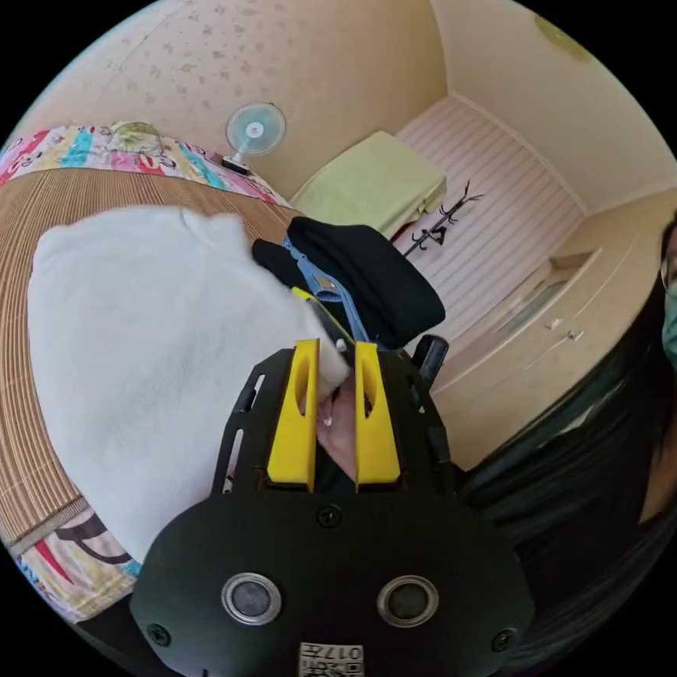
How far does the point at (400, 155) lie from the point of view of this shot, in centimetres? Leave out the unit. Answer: 209.8
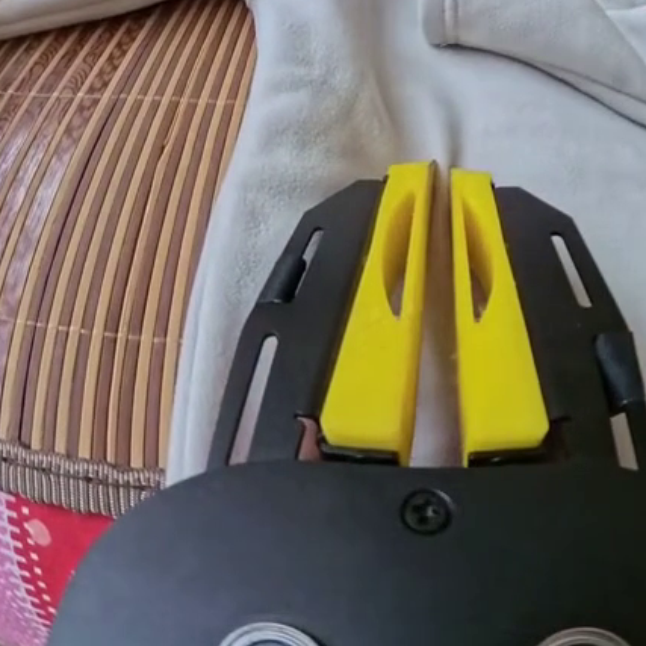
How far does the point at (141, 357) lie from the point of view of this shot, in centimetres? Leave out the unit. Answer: 16.6
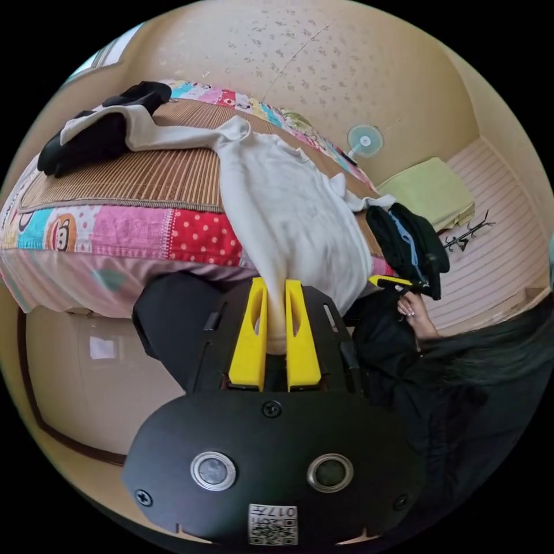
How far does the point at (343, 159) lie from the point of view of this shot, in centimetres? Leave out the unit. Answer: 149.6
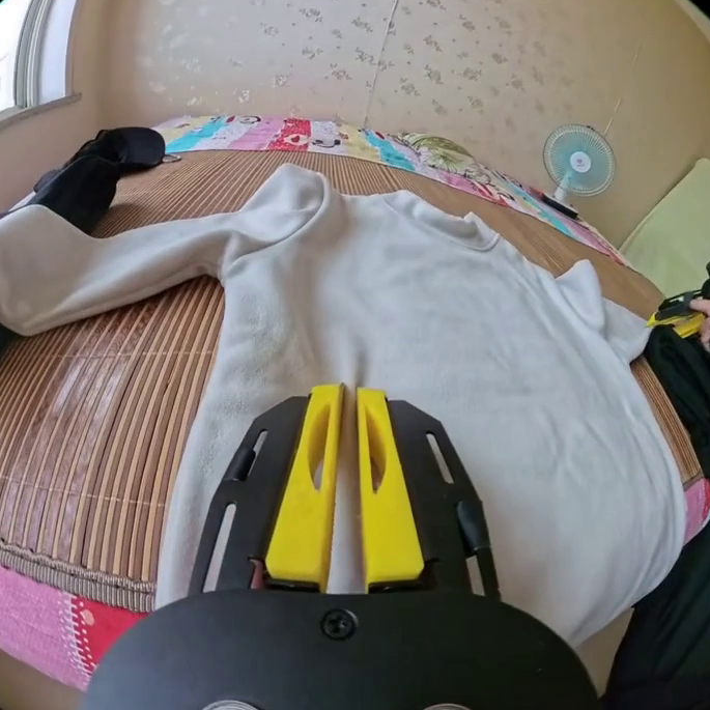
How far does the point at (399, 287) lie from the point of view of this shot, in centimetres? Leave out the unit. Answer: 33.8
